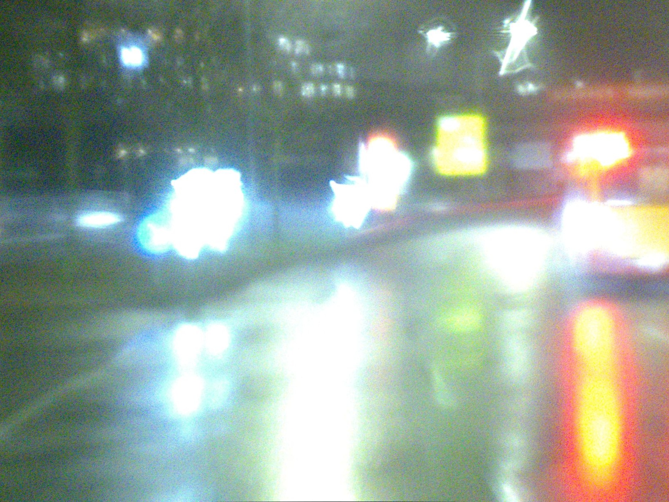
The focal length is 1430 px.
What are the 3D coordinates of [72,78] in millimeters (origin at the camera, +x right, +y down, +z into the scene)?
(-4715, -3088, 25824)

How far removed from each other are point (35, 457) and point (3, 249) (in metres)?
17.0

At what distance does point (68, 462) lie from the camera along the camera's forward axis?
339 inches

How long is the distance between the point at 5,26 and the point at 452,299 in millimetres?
53815

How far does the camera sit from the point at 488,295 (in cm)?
7655

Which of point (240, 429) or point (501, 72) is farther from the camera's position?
point (501, 72)

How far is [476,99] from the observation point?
7623 cm

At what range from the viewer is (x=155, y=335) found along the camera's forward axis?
25.0 metres

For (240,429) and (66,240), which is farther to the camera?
(66,240)

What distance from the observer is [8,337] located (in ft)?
83.1

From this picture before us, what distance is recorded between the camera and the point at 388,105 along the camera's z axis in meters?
76.8

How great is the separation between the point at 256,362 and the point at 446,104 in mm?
63488

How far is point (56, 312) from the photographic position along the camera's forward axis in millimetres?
22823

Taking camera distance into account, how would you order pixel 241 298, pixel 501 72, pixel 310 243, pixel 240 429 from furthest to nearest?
pixel 501 72 → pixel 310 243 → pixel 241 298 → pixel 240 429

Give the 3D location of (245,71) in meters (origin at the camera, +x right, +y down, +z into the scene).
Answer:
(-2.32, -4.66, 37.40)

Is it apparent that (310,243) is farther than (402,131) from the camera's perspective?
No

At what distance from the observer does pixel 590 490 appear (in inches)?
318

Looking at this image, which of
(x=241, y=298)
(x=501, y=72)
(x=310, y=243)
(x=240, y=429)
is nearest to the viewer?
(x=240, y=429)

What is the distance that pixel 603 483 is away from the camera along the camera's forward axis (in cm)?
821

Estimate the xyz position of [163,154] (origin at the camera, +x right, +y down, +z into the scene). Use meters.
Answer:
(-2.96, -1.67, 24.81)

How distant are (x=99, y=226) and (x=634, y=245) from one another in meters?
10.5

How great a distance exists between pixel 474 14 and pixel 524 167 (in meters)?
8.55

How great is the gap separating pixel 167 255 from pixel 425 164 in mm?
52842
